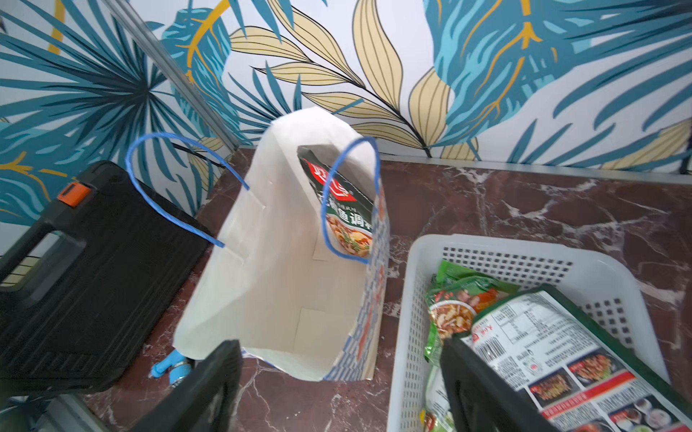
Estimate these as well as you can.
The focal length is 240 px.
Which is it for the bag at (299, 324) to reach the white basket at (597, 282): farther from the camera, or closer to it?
Closer
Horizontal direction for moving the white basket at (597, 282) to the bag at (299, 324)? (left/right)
Left
